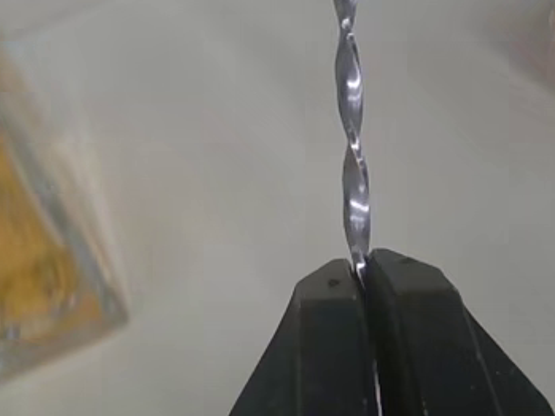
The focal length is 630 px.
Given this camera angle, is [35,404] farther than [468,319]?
Yes

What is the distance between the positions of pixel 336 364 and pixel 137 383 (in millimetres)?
122

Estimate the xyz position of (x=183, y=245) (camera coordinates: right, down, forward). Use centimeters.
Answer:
(-3.0, 1.2, 20.4)

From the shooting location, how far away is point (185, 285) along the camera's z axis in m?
0.194

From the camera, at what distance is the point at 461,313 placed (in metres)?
0.074

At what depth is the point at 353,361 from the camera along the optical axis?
67 mm

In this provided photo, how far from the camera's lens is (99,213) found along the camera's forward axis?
0.216m

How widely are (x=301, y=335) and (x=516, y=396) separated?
0.024 metres

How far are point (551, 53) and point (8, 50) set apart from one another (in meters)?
0.226

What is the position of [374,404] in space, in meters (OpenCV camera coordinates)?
(0.010, 0.020, 0.063)

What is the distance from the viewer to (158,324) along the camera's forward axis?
187 mm

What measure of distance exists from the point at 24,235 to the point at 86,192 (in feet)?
0.200

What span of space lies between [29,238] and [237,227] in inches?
2.58

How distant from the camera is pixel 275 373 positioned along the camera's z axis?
6.9 cm

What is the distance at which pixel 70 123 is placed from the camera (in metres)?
0.247

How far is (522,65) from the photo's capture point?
0.784 ft

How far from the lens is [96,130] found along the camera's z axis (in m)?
0.243

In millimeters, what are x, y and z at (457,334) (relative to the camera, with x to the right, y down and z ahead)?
(21, 14, 71)

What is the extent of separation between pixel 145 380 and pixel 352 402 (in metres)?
0.125
